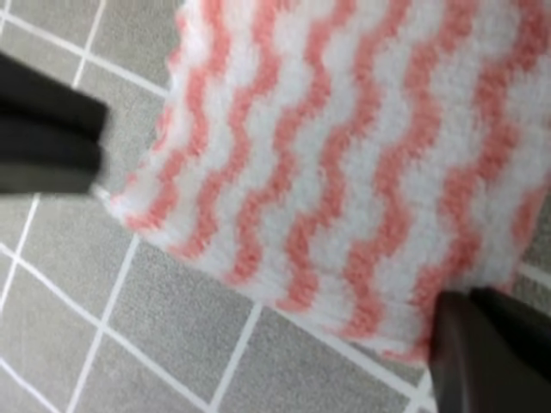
Question: Has the surface at (224, 296) got more than 200 millimeters of space between it and the camera?
a: Yes b: No
Answer: b

Question: Work out how far the surface at (141, 95) is from the camera's viewpoint.
a: 159 millimeters b: 81 millimeters c: 616 millimeters d: 313 millimeters
Answer: a

Question: Is the surface at (52, 206) located more distant from the camera compared to the surface at (260, 323)?
a: No b: Yes
Answer: b

Question: the depth at the surface at (244, 327)?
a: 140 millimeters b: 201 millimeters c: 416 millimeters d: 290 millimeters
Answer: a

Question: Give me the depth of the surface at (118, 188).
a: 292 millimeters b: 162 millimeters
Answer: b

Question: the depth at the surface at (77, 270)?
a: 169 millimeters b: 1337 millimeters c: 671 millimeters d: 336 millimeters
Answer: a

Question: Please estimate how far the surface at (118, 188) lies from the surface at (52, 206).
a: 7 millimeters b: 11 millimeters c: 17 millimeters d: 28 millimeters
Answer: d

